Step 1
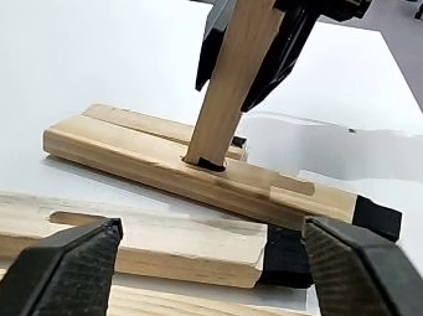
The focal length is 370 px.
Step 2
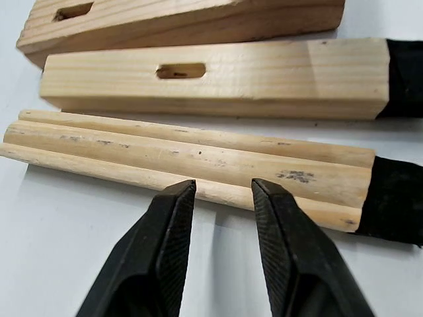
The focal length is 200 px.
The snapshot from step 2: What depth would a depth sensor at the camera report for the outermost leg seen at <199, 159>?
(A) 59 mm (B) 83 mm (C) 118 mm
(C) 118 mm
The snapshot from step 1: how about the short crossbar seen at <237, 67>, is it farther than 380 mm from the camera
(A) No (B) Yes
(A) No
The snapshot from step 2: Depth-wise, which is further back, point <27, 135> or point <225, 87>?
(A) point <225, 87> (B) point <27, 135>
(B) point <27, 135>
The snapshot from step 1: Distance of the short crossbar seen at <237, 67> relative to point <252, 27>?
22 mm.
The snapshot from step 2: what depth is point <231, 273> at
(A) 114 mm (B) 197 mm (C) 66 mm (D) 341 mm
(A) 114 mm
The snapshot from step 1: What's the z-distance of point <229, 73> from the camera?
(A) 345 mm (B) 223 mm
(B) 223 mm
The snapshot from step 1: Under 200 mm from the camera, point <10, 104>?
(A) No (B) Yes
(A) No
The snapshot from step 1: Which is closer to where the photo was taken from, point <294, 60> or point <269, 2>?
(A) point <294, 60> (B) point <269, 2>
(B) point <269, 2>
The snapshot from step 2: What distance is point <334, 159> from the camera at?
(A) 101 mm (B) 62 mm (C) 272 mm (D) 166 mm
(A) 101 mm
